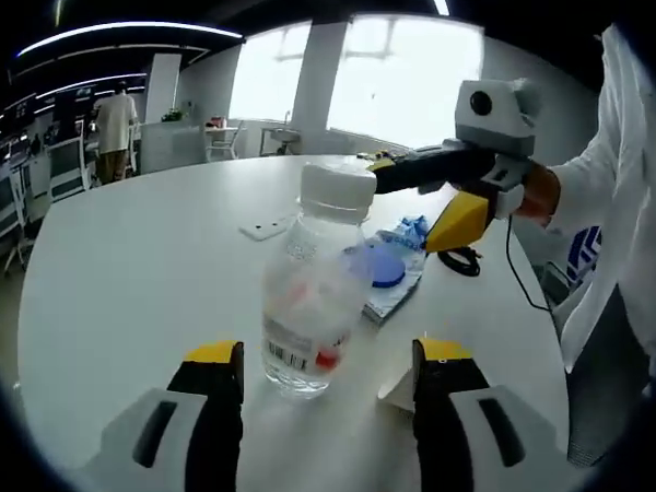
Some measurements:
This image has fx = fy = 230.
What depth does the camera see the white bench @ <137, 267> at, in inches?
Around 9.4 inches.
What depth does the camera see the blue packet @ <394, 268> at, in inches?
Around 13.3 inches.
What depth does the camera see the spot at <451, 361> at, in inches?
Around 3.1 inches.
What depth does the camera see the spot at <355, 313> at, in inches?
Around 4.4 inches.
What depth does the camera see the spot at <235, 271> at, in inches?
Around 11.3 inches.
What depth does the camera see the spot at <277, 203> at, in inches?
Around 20.4 inches.
